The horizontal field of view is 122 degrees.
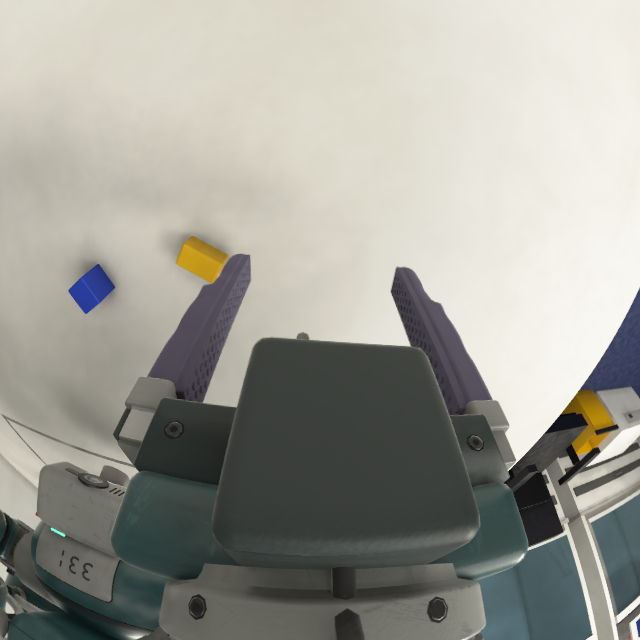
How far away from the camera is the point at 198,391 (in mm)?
89

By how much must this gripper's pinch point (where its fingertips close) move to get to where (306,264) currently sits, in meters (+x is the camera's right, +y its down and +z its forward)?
(-0.012, -0.017, 0.066)

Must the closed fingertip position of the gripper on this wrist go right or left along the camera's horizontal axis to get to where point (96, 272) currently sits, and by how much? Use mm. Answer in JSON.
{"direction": "left", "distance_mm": 207}

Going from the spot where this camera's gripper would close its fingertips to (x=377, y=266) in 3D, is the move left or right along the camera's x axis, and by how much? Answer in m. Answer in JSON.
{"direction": "right", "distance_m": 0.044}

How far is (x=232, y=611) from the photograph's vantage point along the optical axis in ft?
0.078

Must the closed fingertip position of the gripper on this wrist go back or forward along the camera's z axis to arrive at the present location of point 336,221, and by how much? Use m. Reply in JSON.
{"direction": "forward", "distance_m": 0.046}

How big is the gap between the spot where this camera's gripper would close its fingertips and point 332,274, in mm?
72

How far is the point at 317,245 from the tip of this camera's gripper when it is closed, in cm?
6.4

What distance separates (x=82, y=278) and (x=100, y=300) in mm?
27

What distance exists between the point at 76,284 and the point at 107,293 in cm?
3.2

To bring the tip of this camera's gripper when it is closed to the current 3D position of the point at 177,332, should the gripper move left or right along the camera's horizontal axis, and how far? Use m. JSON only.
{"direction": "left", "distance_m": 0.052}

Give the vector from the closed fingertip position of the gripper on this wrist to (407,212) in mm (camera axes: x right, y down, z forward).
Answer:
(63, -53, 40)

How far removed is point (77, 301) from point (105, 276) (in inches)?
1.45

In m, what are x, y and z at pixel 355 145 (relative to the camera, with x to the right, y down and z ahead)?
(0.024, -0.119, 0.180)

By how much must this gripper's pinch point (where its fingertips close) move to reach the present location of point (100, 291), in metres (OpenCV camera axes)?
(-0.200, 0.001, 0.054)

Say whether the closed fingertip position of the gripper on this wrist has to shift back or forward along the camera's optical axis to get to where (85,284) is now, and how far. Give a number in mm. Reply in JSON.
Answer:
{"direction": "forward", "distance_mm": 39}

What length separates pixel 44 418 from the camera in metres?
0.405

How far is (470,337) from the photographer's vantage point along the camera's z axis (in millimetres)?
273

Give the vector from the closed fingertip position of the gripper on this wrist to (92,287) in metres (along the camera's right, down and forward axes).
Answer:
(-0.203, -0.002, 0.046)

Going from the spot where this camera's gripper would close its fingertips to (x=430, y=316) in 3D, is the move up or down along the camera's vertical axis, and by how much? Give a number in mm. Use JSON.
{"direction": "down", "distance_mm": 25}
